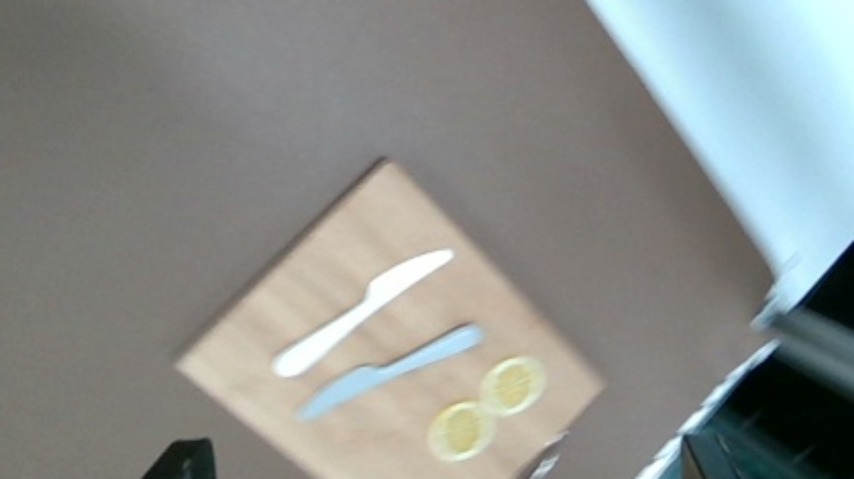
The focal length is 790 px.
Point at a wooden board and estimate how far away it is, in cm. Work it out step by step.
Location: (365, 449)
Edge pixels: (303, 469), (496, 267)
Span in pixels = sqrt((496 - 303)^2 + (469 - 267)^2) = 279 px
True span: about 24.2 cm
Depth = focal length * true span / span in pixels = 790 * 24.2 / 279 = 68.5 cm
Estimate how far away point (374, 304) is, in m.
0.679
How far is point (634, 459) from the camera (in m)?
0.841
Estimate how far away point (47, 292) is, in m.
0.590
